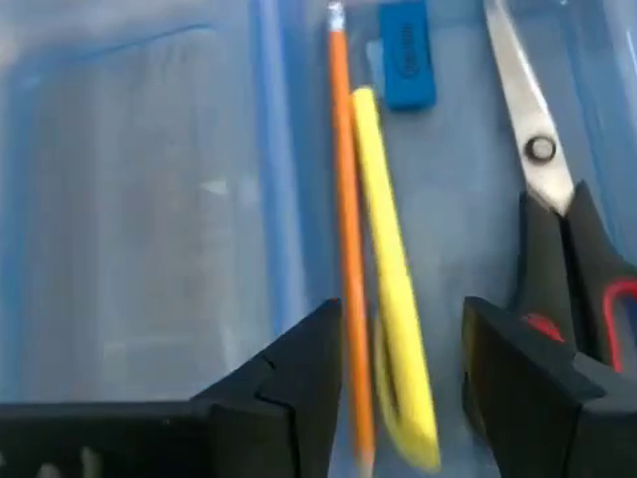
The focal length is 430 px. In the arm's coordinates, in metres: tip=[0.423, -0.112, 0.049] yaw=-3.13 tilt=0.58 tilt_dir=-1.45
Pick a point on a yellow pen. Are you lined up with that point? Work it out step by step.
Yellow pen: at (409, 417)
Spot straight below the gripper: (400, 323)
Gap right in the picture ≈ 0.002 m
Gap up in the picture ≈ -0.027 m
Picture right, in the arm's axes = (cos(yaw), sin(yaw)) = (cos(-3.13), sin(-3.13)) = (-1.000, -0.012)
Picture up, in the arm's axes = (-sin(yaw), cos(yaw)) = (0.012, -1.000)
Move = gap right × picture right + gap up × picture up = 0.002 × (-1.000, -0.012) + (-0.027) × (0.012, -1.000) = (-0.002, 0.027) m
Goal = tip + move = (0.423, -0.112) + (-0.002, 0.027) = (0.421, -0.085) m
Length of the move = √((-0.002)² + 0.027²) = 0.027 m
Lined up (within 0.02 m)? 0.027 ≥ 0.02, so no
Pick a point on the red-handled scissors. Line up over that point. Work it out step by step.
Red-handled scissors: at (572, 267)
Spot straight below the gripper: (400, 323)
Gap right in the picture ≈ 0.059 m
Gap up in the picture ≈ 0.019 m
Picture right, in the arm's axes = (cos(yaw), sin(yaw)) = (cos(-3.13), sin(-3.13)) = (-1.000, -0.012)
Picture up, in the arm's axes = (-sin(yaw), cos(yaw)) = (0.012, -1.000)
Move = gap right × picture right + gap up × picture up = 0.059 × (-1.000, -0.012) + 0.019 × (0.012, -1.000) = (-0.059, -0.020) m
Goal = tip + move = (0.423, -0.112) + (-0.059, -0.020) = (0.364, -0.132) m
Length of the move = √((-0.059)² + (-0.020)²) = 0.062 m
Lined up to begin with (within 0.02 m)? 0.062 ≥ 0.02, so no
